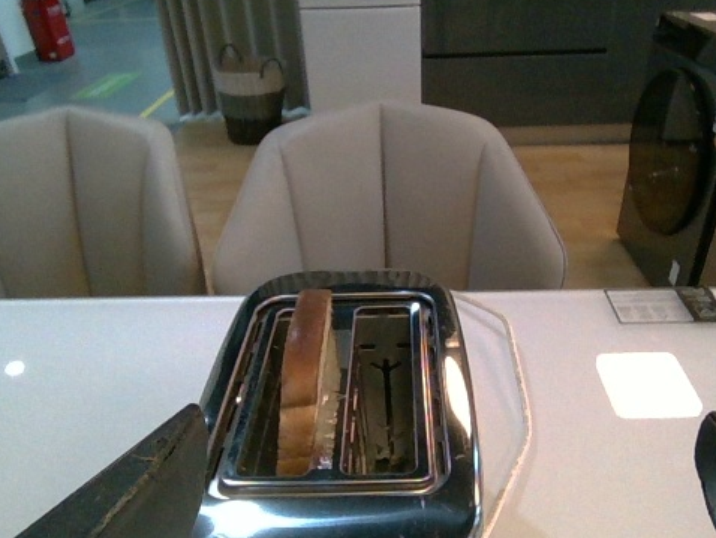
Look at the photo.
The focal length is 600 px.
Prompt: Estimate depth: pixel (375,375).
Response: The depth is 437 mm.

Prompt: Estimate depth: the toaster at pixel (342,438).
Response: The depth is 308 mm.

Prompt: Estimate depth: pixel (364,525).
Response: The depth is 261 mm.

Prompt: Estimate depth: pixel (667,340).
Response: The depth is 654 mm.

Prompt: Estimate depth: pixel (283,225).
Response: The depth is 891 mm.

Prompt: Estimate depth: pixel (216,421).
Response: The depth is 327 mm.

